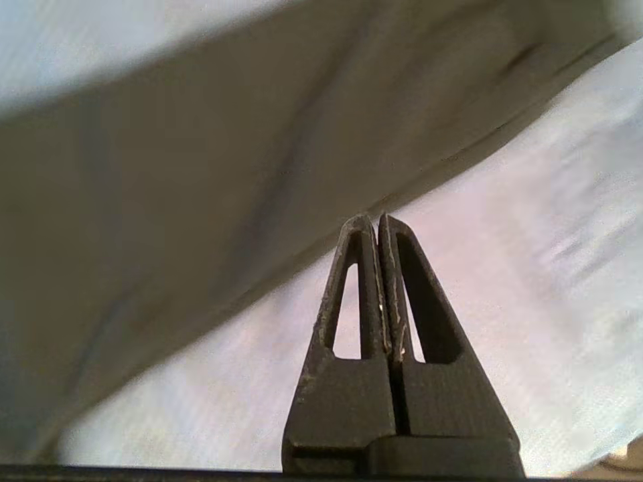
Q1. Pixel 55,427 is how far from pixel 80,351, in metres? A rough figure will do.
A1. About 0.07 m.

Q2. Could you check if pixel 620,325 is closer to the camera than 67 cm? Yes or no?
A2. Yes.

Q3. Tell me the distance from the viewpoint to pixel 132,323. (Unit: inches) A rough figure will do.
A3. About 12 in.

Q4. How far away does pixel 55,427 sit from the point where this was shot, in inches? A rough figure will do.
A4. About 13 in.

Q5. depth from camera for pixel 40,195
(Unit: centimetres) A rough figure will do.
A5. About 31 cm.

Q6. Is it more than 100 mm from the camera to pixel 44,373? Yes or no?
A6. Yes.

